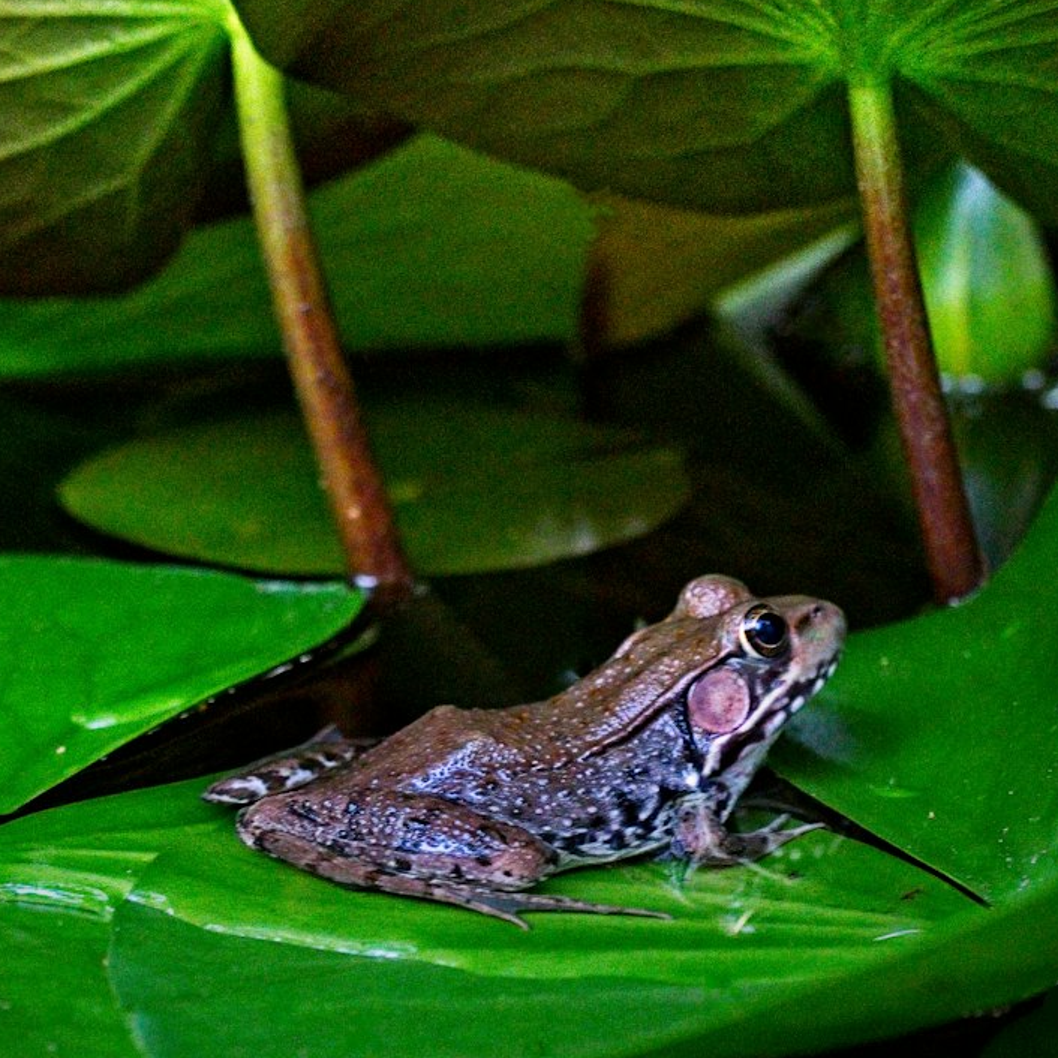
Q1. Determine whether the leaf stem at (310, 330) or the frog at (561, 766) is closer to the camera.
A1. The frog.

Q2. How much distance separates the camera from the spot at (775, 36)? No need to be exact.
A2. Around 32 cm.

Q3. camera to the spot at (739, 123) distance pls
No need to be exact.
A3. Around 35 cm.

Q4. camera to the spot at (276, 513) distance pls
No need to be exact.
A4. Around 41 cm.

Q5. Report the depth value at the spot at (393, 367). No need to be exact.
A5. Around 50 cm.

